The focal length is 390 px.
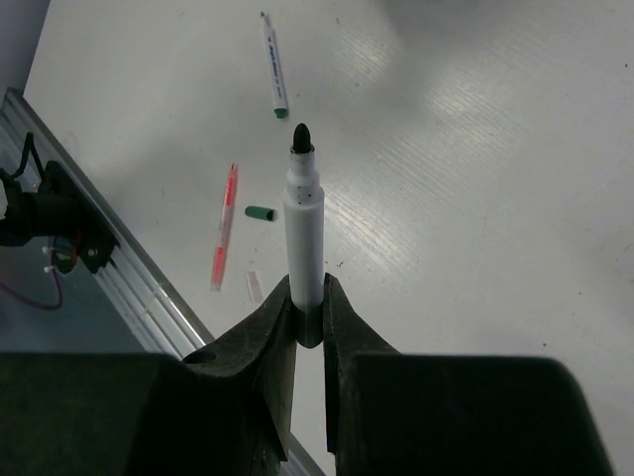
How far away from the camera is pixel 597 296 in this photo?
10.65 inches

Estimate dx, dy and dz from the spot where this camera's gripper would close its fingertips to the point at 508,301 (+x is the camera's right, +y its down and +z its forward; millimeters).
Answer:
(148, 32, 150)

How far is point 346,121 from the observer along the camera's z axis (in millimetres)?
361

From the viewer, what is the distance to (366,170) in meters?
0.353

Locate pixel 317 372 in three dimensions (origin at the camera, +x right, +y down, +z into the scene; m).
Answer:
(-0.007, 0.136, 0.390)

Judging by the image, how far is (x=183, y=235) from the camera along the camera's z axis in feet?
1.564

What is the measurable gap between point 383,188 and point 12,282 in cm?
73.2

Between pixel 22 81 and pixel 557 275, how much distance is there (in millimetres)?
867

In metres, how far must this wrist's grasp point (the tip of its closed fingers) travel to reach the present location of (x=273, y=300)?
0.036

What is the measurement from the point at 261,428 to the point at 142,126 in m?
0.525

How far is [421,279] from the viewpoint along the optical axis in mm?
333

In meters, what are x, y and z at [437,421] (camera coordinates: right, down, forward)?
(0.009, 0.015, 0.031)

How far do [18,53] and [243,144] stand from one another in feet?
1.745

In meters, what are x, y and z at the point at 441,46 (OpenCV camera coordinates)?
(0.095, -0.155, 0.316)

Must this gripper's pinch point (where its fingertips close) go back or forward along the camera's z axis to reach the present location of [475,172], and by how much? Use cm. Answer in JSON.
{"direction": "forward", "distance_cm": 15.8}

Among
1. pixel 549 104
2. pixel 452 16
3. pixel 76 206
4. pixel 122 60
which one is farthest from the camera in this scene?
pixel 76 206

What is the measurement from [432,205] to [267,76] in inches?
8.61

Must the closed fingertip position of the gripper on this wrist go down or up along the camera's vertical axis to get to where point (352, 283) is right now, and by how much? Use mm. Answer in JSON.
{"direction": "down", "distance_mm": 25}

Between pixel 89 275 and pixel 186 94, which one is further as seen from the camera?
pixel 89 275

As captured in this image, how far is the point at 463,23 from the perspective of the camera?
0.307 metres

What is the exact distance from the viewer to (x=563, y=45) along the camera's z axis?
0.274m

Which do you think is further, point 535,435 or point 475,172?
point 475,172

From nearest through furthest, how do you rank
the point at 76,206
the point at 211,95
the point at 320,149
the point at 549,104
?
the point at 549,104, the point at 320,149, the point at 211,95, the point at 76,206

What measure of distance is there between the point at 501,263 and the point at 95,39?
610 millimetres

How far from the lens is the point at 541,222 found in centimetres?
28.6

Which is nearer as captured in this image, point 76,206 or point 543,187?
point 543,187

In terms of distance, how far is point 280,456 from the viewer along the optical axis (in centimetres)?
9.6
